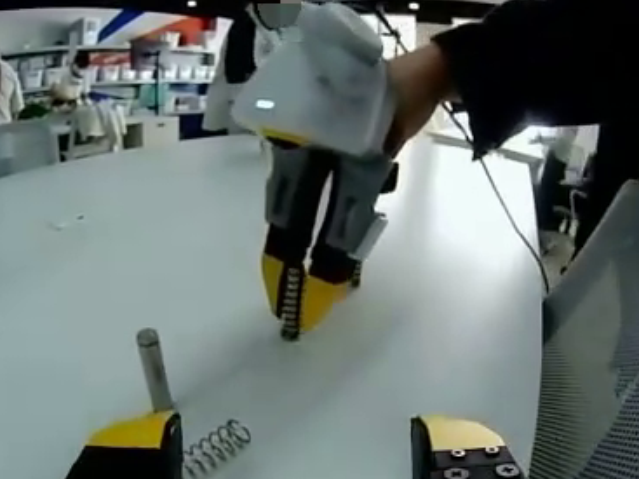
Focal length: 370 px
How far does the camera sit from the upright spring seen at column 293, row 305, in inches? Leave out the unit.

10.1

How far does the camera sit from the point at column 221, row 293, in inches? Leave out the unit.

12.5

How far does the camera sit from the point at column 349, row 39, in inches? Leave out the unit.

6.0

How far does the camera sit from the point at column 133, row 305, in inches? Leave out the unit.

11.1

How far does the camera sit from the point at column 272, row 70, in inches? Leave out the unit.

6.7

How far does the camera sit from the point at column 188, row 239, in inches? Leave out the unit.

16.8

